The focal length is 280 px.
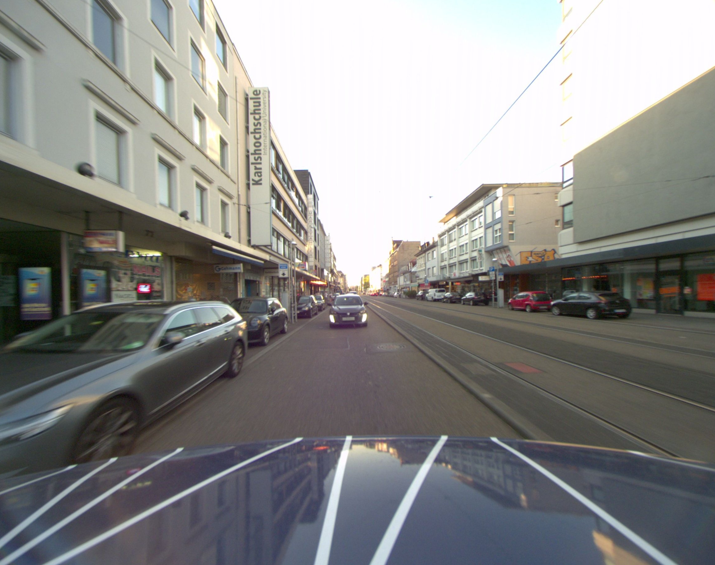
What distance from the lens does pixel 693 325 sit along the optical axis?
12287mm

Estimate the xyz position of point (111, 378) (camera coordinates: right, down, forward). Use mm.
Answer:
(-2430, 942, 2651)

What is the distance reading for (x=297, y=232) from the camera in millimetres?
34267

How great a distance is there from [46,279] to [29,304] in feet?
2.32

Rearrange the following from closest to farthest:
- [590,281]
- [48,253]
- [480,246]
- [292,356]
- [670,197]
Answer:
1. [292,356]
2. [48,253]
3. [670,197]
4. [590,281]
5. [480,246]

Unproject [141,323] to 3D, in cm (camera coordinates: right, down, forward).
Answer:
(-282, 53, 356)

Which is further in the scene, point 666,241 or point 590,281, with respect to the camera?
point 590,281

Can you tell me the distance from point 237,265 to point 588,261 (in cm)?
2094

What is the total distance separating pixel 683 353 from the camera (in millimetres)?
6948

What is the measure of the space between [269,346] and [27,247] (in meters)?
6.86

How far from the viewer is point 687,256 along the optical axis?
14629 millimetres

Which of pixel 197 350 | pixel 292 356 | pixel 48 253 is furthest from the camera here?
pixel 48 253

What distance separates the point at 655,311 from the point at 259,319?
829 inches

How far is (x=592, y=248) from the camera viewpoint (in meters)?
20.2

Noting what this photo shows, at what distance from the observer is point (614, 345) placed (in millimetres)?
7772

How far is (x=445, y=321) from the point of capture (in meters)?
14.2

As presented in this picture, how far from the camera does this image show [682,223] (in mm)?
14842

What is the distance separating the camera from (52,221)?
607cm

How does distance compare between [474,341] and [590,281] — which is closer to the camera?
[474,341]

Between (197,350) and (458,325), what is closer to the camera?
(197,350)

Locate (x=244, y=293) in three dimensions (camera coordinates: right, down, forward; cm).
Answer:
(-688, 67, 1673)

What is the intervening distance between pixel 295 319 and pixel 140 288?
301 inches

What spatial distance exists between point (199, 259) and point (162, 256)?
128cm
